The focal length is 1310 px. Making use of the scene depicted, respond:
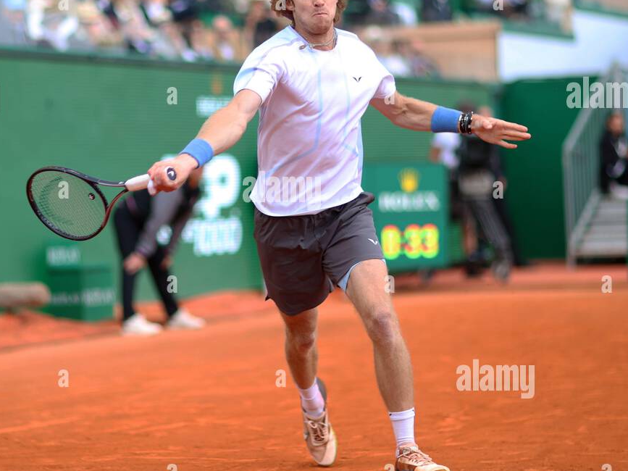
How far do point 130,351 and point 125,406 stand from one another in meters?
2.95

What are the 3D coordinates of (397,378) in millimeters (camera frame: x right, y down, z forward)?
(347, 596, 5488)

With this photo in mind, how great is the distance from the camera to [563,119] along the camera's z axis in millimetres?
19725

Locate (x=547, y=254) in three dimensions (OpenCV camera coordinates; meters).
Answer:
(3.50, 0.29, 19.72)

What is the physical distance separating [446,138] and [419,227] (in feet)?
6.98

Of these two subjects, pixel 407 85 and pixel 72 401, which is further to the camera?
pixel 407 85

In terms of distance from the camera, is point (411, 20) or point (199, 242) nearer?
point (199, 242)

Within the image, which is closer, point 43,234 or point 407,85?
point 43,234

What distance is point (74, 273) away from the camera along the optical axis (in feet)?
42.9

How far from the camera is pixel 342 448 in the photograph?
674 cm

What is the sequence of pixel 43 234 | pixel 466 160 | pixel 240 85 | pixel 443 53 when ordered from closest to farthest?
pixel 240 85
pixel 43 234
pixel 466 160
pixel 443 53

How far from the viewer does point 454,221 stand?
19.1 meters

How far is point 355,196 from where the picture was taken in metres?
5.77

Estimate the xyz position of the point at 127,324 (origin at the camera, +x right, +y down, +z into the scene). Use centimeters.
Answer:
(-181, 87, 1272)

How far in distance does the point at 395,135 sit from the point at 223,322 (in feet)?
18.6

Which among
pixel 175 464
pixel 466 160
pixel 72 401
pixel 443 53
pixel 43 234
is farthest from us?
pixel 443 53

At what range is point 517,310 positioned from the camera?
536 inches

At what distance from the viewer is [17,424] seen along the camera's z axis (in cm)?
772

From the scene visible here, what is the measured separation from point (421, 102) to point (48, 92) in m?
8.11

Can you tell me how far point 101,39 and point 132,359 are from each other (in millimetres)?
4800

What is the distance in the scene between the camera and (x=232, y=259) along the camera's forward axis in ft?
50.9

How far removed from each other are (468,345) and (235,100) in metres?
6.11

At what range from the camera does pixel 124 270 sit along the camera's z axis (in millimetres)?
12463
